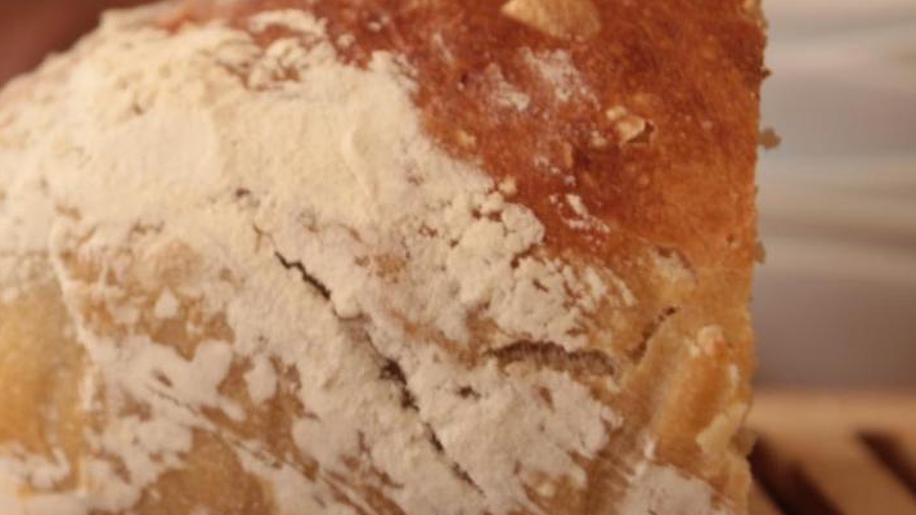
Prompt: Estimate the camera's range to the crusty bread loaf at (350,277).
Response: From where the picture was taken, the crusty bread loaf at (350,277) is about 48.8cm away.

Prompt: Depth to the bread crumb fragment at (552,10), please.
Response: In this image, the depth of the bread crumb fragment at (552,10) is roughly 50.3cm.

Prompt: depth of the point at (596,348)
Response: From the lens, the point at (596,348) is about 48.1cm away.

